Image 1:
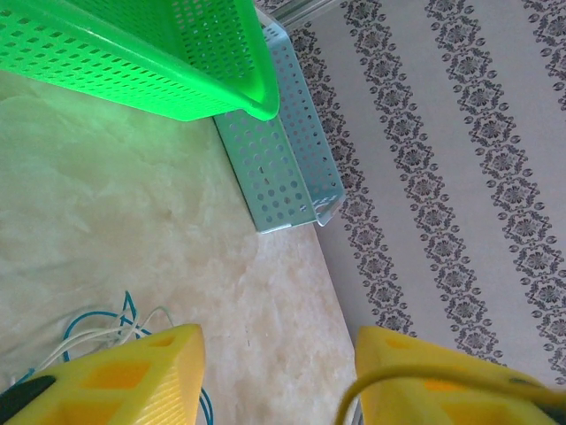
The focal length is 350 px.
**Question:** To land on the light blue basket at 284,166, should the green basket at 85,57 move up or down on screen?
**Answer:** down

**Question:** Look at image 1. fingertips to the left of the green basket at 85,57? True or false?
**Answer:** False

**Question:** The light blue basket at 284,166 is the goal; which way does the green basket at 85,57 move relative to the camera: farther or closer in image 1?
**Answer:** farther

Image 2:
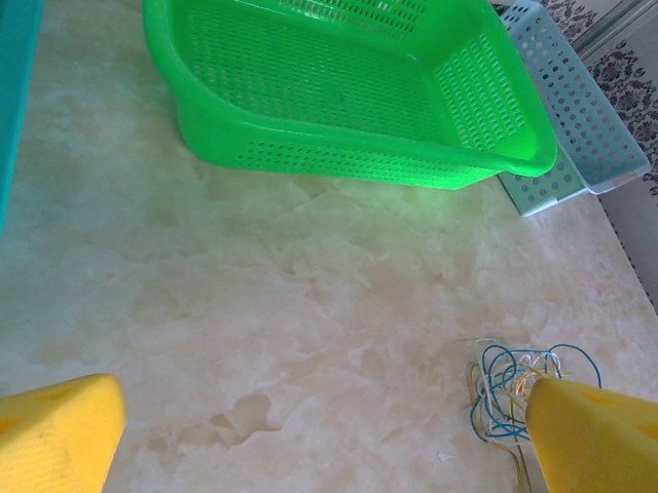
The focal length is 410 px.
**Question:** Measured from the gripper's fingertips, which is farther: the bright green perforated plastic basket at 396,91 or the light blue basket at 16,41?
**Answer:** bright green perforated plastic basket

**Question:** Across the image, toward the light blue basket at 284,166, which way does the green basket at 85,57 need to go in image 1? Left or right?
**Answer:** right

